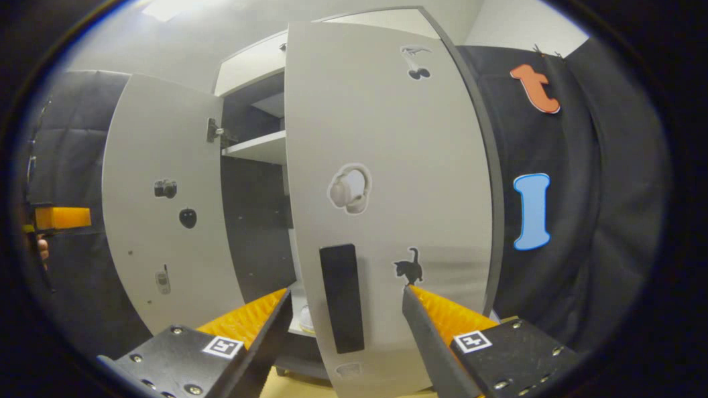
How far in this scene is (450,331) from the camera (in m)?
0.081

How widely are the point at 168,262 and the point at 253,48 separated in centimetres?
58.8

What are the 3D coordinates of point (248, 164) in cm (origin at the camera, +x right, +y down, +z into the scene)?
(-28.2, -10.7, 52.4)

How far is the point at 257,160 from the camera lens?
0.561 metres

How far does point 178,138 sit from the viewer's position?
0.977ft

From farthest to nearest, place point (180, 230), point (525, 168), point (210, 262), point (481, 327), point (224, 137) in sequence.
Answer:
point (525, 168)
point (224, 137)
point (210, 262)
point (180, 230)
point (481, 327)

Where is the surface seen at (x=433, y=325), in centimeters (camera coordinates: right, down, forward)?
(4.2, 7.4, 8.9)

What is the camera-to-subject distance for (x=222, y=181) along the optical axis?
0.423 meters

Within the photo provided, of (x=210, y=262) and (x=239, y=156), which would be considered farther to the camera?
(x=239, y=156)

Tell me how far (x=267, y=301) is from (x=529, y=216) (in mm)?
874

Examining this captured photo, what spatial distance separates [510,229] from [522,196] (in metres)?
0.147

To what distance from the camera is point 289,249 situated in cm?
66.6

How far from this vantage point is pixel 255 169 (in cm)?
55.2

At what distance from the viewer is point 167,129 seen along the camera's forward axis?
0.272 meters

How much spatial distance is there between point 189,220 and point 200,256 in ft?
0.279

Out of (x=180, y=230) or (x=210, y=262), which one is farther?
(x=210, y=262)

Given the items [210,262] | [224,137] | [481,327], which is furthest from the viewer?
[224,137]

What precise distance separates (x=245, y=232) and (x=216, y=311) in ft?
0.768

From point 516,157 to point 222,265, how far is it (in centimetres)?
98.8

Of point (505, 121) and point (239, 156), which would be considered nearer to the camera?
point (239, 156)

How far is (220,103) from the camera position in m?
0.403

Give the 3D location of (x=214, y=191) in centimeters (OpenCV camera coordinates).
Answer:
(-29.8, -1.9, 39.3)

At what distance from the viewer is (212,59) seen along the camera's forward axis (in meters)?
0.413
